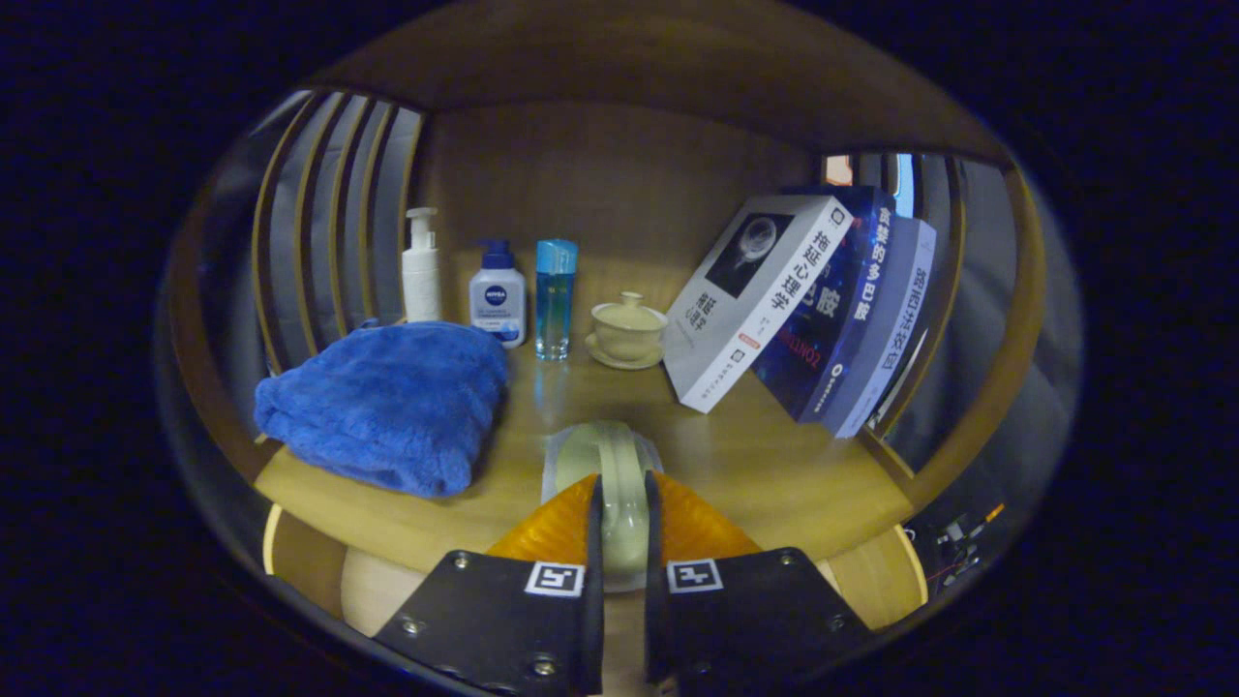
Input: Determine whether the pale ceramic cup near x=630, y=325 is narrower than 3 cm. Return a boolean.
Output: False
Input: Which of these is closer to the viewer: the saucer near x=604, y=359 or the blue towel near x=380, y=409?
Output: blue towel
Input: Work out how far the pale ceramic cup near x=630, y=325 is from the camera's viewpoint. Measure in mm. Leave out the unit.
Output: 298
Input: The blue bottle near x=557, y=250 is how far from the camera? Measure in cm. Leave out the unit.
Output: 27
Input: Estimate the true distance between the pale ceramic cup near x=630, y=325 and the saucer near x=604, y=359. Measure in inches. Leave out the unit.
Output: 2
